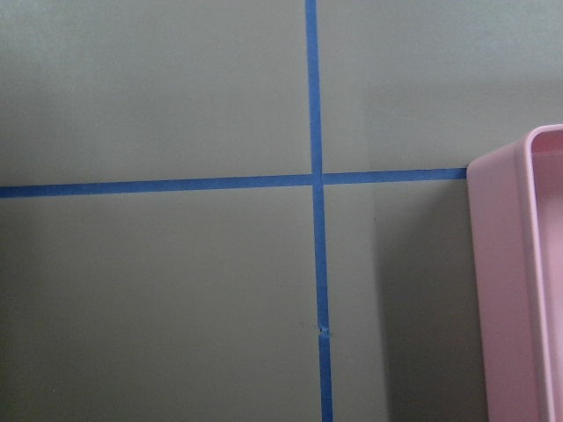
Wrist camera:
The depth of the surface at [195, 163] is 361 mm.
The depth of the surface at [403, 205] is 365 mm.
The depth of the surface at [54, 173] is 358 mm.
